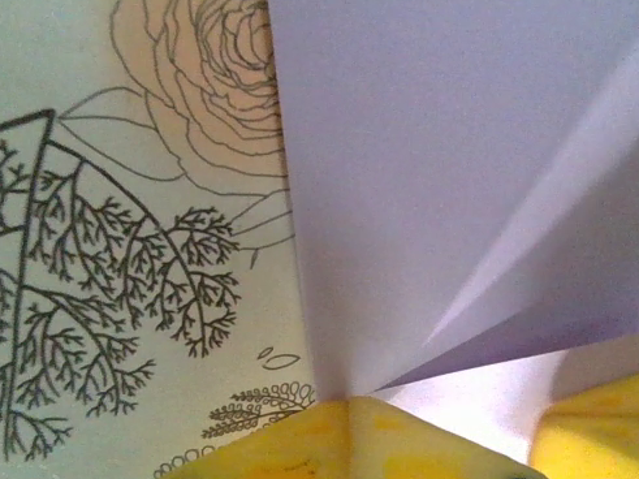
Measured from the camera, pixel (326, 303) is 3.3 inches away.
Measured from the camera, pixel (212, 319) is 3.1 inches away.
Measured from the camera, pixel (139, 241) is 2.8 inches away.
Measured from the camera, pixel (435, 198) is 3.4 inches away.
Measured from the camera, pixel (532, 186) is 3.8 inches away.
